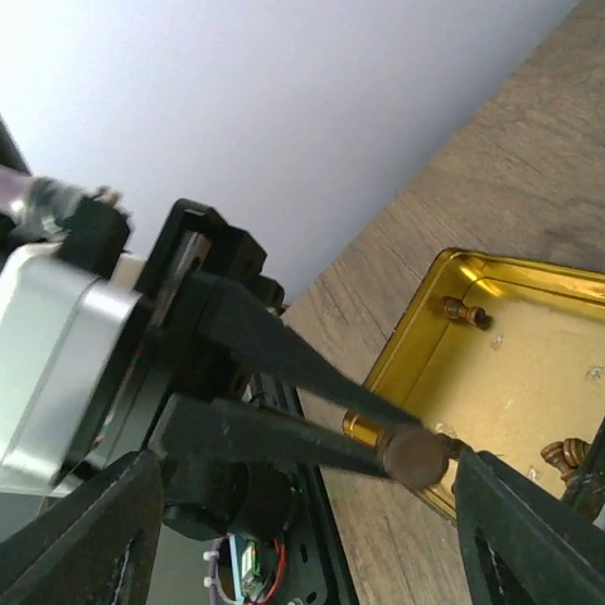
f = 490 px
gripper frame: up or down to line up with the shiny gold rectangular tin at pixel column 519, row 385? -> down
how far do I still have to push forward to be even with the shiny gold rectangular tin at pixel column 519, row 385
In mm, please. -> 217 mm
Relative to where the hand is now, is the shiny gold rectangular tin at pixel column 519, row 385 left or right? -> right
